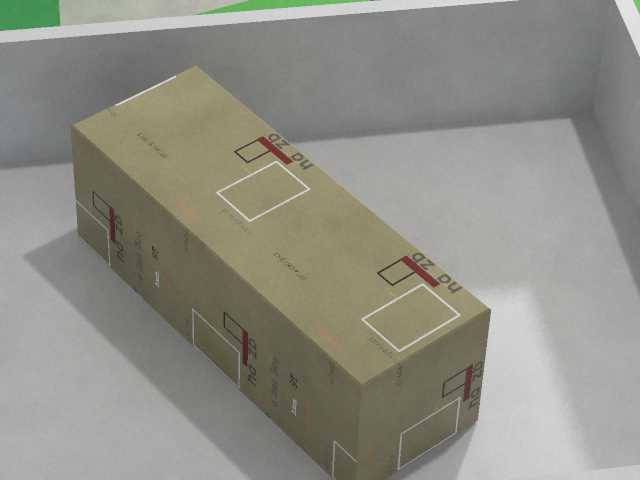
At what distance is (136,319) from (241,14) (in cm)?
15.3

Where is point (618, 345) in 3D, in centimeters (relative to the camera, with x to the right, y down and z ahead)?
(13.1, 4.6, 93.2)

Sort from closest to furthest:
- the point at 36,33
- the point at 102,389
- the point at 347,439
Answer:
the point at 347,439, the point at 102,389, the point at 36,33

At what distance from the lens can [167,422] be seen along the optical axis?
0.892 metres

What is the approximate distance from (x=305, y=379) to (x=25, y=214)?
0.644 ft

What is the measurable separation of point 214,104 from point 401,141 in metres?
0.125

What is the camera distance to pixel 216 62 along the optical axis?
987 mm

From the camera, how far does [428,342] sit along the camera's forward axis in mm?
835

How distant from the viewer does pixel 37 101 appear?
3.232ft

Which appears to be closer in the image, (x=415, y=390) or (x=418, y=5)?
(x=415, y=390)

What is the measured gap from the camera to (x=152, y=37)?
97.1 centimetres

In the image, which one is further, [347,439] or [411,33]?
[411,33]

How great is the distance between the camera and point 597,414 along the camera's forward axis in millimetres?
902

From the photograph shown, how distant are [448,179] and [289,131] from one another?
81mm

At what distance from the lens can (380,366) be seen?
2.707ft

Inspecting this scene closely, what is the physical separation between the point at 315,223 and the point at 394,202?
0.119m

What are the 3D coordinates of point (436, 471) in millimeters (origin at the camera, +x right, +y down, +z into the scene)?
(48, 96, 877)

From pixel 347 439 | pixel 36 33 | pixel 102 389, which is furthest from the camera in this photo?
pixel 36 33

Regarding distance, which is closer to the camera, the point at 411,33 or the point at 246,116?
the point at 246,116

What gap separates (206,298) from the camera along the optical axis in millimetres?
892

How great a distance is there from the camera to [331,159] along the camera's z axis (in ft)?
3.332

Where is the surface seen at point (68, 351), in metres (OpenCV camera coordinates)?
(-0.109, 0.048, 0.920)

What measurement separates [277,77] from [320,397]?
0.679 feet
